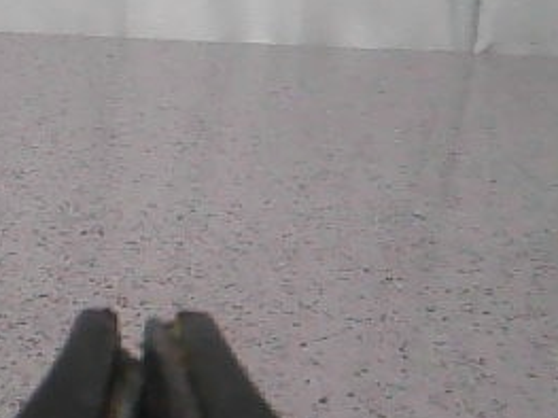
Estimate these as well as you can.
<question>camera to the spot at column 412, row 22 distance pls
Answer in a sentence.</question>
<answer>It's about 801 millimeters away.</answer>
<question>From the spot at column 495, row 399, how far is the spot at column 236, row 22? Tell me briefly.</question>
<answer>roughly 499 millimeters</answer>
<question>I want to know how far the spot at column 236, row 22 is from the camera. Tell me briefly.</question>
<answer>Around 781 millimeters.</answer>
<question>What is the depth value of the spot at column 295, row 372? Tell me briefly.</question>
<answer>Close to 336 millimeters.</answer>
